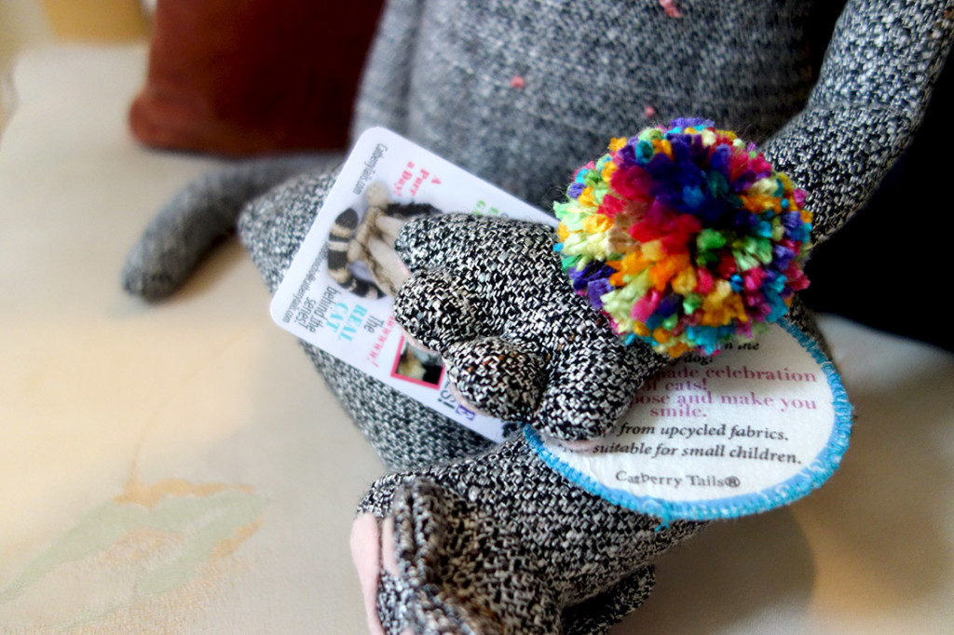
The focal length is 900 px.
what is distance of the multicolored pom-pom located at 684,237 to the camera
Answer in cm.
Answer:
It's about 17.8 cm away.
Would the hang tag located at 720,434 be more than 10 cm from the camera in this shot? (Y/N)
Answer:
Y
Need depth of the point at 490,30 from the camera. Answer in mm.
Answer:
The depth is 268 mm.
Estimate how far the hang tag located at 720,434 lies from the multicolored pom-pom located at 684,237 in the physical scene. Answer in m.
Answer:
I'd say 0.051 m.
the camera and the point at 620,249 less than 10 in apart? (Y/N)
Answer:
Y
